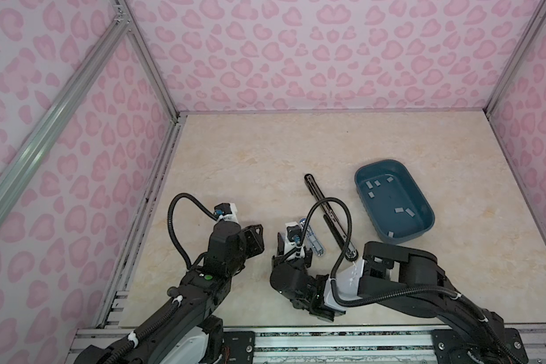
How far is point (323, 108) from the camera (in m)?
1.260
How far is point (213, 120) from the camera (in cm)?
122.1
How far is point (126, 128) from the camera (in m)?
0.996
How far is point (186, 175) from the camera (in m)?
1.066
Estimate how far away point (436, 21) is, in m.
1.004
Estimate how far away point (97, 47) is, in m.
0.838
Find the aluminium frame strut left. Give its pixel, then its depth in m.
(116, 24), 0.911 m
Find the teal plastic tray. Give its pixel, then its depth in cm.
(386, 181), 103.1 cm
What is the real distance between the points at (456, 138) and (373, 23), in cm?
49.8
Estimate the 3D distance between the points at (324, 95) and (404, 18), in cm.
38.0
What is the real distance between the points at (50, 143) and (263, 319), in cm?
60.4
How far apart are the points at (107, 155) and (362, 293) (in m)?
0.772
